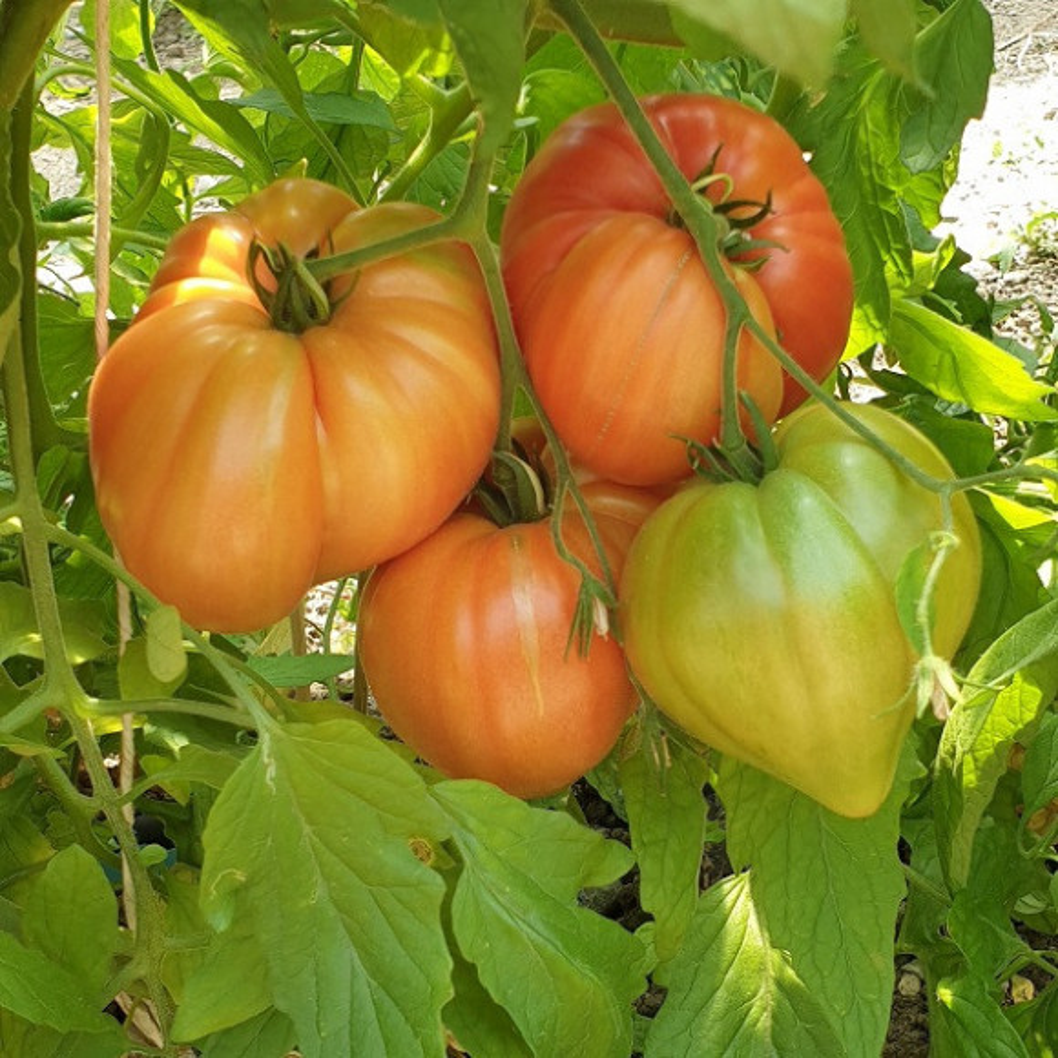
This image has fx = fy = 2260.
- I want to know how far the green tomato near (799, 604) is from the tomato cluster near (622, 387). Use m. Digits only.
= 0.063
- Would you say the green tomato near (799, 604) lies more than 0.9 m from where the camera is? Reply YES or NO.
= NO
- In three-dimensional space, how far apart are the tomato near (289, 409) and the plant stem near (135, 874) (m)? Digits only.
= 0.123
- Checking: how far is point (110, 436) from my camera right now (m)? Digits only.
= 0.497
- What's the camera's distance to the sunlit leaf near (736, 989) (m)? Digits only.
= 0.613
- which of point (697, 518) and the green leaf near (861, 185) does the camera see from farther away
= green leaf near (861, 185)
